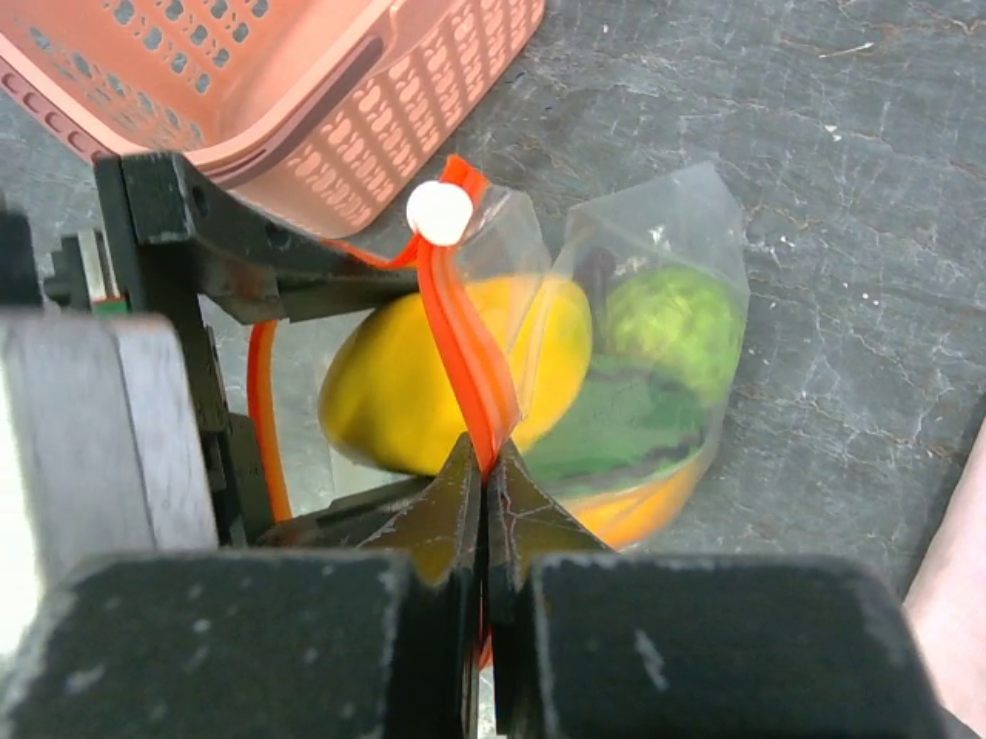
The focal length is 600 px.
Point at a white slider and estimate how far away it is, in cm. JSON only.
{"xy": [439, 207], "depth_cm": 15.5}
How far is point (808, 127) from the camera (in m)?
0.38
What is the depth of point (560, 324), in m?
0.20
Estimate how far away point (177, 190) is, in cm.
12.8
